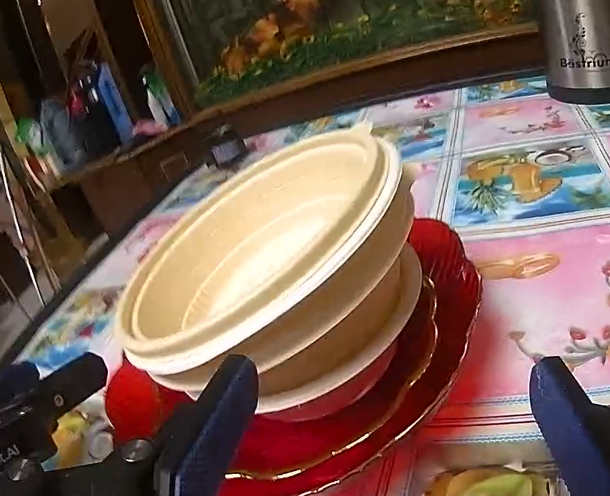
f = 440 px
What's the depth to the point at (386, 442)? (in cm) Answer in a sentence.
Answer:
The estimated depth of the point at (386, 442) from the camera is 14.4 centimetres.
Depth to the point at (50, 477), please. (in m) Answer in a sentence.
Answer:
Looking through the camera, the point at (50, 477) is about 0.075 metres away.
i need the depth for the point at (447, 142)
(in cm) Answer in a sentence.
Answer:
Looking through the camera, the point at (447, 142) is about 45.0 centimetres away.
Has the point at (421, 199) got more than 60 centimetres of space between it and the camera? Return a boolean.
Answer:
false
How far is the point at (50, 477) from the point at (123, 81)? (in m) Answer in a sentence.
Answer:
The distance of the point at (50, 477) from the point at (123, 81) is about 1.809 metres.
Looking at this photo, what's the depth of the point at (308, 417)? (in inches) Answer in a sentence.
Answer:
Relative to the camera, the point at (308, 417) sits at a depth of 7.6 inches.
